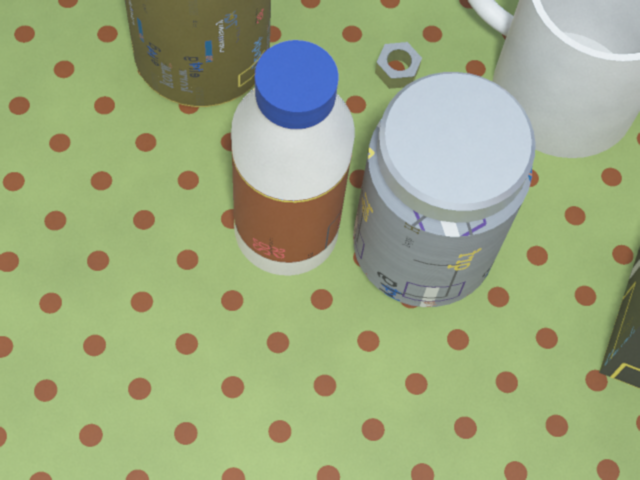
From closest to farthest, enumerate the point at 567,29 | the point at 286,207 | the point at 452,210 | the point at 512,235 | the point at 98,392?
the point at 452,210
the point at 286,207
the point at 98,392
the point at 512,235
the point at 567,29

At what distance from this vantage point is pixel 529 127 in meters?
0.467

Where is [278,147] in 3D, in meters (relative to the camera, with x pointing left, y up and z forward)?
(0.015, 0.034, 0.453)

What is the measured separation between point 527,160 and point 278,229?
10.8cm

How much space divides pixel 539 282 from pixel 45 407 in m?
0.226

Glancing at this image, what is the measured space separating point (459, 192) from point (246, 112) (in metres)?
0.086

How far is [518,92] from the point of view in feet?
1.831

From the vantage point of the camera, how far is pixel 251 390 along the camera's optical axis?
527mm

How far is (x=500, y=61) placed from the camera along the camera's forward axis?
57.6 cm

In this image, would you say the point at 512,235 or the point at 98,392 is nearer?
the point at 98,392

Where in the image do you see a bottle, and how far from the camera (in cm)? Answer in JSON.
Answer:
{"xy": [291, 160], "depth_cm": 45.6}

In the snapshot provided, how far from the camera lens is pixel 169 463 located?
513 mm

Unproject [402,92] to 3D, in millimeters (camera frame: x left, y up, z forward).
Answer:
(-32, 57, 471)

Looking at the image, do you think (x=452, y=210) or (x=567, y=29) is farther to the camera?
(x=567, y=29)

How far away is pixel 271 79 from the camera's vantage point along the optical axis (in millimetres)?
436

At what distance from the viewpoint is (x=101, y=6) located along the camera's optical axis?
0.602m

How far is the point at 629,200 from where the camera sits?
574 mm

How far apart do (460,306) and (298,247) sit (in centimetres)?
8.2
